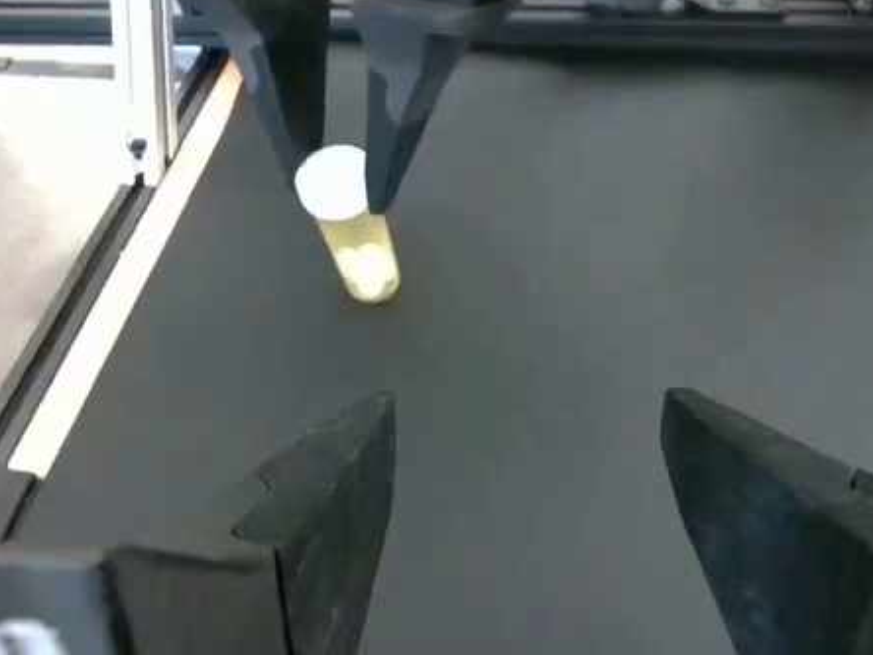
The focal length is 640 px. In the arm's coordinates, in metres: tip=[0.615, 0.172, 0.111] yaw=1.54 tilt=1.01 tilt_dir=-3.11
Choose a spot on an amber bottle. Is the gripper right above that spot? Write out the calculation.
Amber bottle: pixel (362, 256)
Going straight down, the gripper lands at: (534, 575)
Error right in the picture ≈ -0.058 m
Error up in the picture ≈ 0.108 m
Picture right, in the arm's axes = (cos(yaw), sin(yaw)) = (cos(1.54), sin(1.54)) = (0.031, 1.000)
Picture up, in the arm's axes = (-sin(yaw), cos(yaw)) = (-1.000, 0.031)
Move = error right × picture right + error up × picture up = -0.058 × (0.031, 1.000) + 0.108 × (-1.000, 0.031) = (-0.110, -0.055) m
Target = tip + move = (0.615, 0.172) + (-0.110, -0.055) = (0.505, 0.117) m
Length of the move = √((-0.110)² + (-0.055)²) = 0.123 m
Lined up (within 0.02 m)? 0.123 ≥ 0.02, so no
